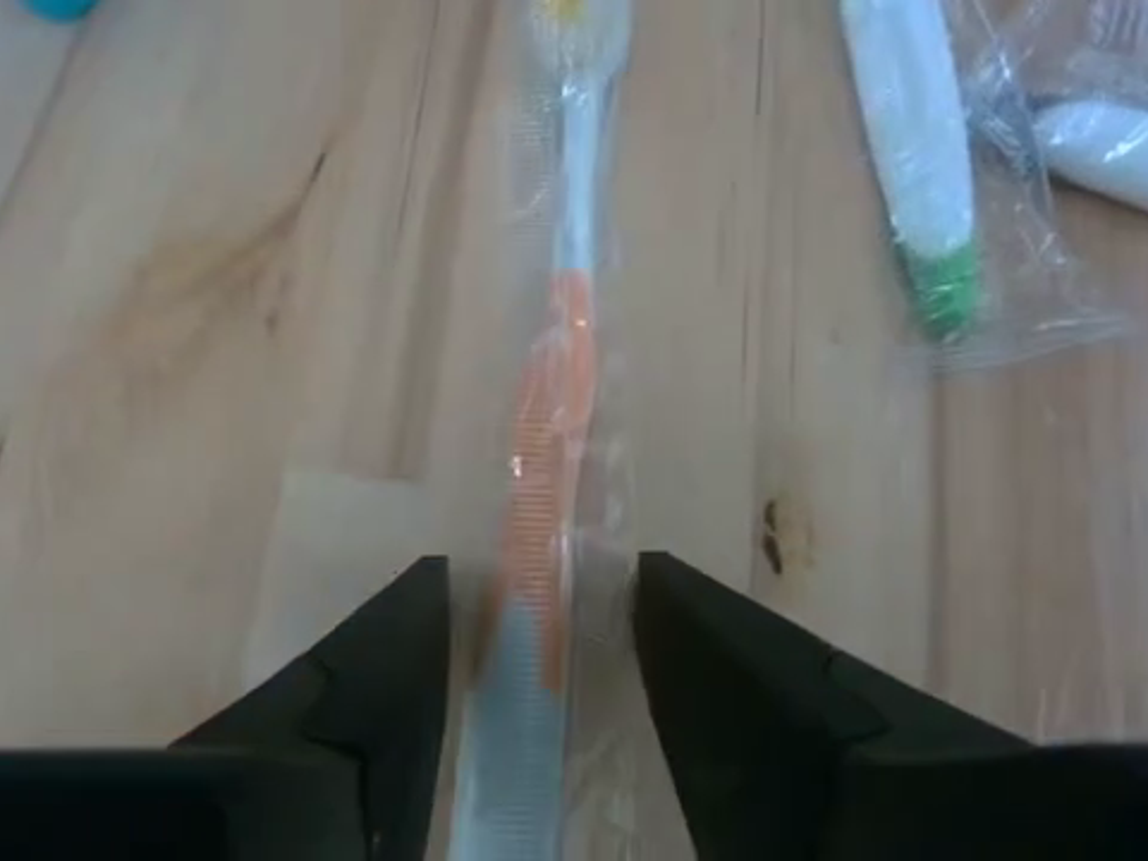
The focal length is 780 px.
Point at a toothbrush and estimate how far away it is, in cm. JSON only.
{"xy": [921, 94], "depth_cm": 12.4}
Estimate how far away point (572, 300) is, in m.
0.125
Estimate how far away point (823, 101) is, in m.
0.133
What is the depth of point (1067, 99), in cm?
12.4
